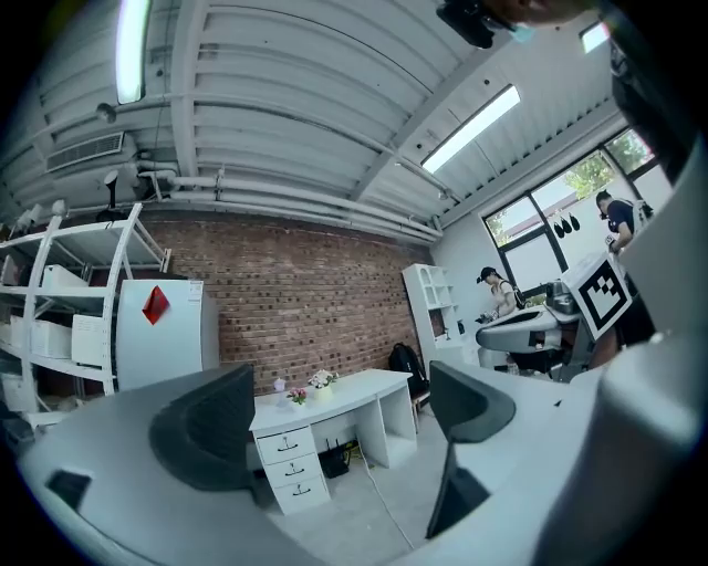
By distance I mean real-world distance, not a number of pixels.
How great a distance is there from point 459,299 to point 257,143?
3726 millimetres

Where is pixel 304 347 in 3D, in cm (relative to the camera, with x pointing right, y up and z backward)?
(-43.5, -60.0, -147.0)

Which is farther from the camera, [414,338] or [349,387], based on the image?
[414,338]

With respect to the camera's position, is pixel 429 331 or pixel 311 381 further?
pixel 429 331

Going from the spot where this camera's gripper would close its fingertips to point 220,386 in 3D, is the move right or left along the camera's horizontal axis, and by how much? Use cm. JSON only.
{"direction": "left", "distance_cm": 6.0}

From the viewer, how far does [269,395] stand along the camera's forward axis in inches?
45.06

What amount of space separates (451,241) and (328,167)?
267.6 centimetres

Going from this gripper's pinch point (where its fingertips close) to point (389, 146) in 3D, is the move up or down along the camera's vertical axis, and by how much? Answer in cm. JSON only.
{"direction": "up", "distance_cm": 147.7}

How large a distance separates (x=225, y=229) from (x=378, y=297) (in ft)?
6.348

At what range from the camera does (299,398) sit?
0.821 m

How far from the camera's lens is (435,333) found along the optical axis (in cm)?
240.4

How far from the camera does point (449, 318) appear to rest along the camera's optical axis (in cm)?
253.5

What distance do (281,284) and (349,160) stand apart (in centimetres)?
154.9

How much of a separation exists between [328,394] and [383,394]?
0.397m

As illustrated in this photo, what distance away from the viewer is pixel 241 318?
4.155ft

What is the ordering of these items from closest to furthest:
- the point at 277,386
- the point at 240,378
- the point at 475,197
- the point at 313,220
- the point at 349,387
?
1. the point at 240,378
2. the point at 277,386
3. the point at 349,387
4. the point at 313,220
5. the point at 475,197

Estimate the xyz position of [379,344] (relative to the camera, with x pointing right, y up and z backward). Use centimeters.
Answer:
(34.1, -73.0, -191.5)

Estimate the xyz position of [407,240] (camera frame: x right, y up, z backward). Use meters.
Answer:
(1.062, 0.818, -3.015)

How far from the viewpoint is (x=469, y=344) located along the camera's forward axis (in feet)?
5.788

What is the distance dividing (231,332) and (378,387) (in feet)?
4.115

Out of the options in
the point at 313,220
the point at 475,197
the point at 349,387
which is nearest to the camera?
the point at 349,387

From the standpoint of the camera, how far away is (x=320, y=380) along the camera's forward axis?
1036mm

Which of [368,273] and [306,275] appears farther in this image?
[368,273]

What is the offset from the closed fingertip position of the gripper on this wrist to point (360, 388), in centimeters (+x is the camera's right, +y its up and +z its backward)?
(5.8, -75.0, -104.0)

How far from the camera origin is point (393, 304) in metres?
2.250

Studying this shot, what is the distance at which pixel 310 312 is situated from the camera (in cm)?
161.5

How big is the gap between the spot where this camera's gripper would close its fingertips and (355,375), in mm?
1701
